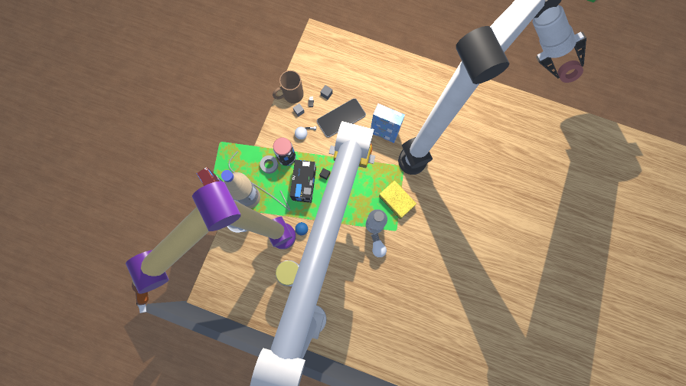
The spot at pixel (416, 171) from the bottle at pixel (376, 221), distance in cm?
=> Roughly 26 centimetres.
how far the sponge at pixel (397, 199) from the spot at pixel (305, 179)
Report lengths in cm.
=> Around 30 centimetres.
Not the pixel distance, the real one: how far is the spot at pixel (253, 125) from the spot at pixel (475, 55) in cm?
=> Around 164 centimetres, point to point.
